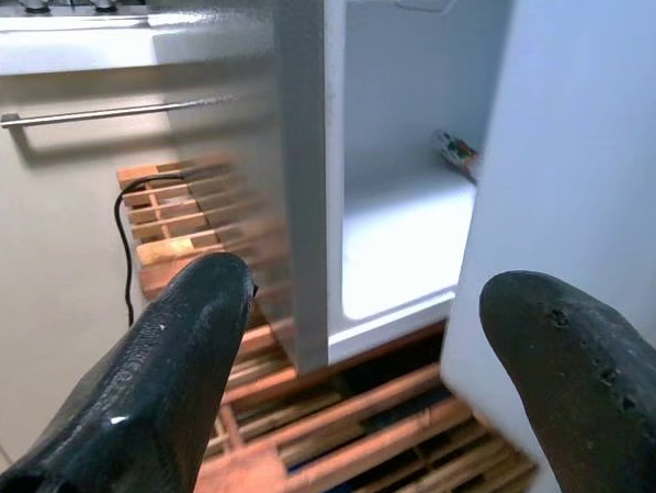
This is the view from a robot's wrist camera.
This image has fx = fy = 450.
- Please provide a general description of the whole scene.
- Two dark gripper fingers extend into the view in front of an open, white-lined compartment that resembles a small refrigerator. The compartment is nearly empty, with a small colourful item inside, and it stands above wooden slats. A pale panel with a metal bar handle and a black cable are visible to the left.
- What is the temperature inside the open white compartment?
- The photo cannot tell.
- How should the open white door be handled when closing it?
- Push it gently, keeping the opening clear.
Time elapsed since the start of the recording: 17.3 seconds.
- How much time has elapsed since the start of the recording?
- The time elapsed since the start of the recording is 17.3 seconds.
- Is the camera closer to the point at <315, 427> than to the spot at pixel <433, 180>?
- yep
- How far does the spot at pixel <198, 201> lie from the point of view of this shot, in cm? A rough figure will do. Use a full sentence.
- The spot at pixel <198, 201> has a depth from the camera of 51cm.
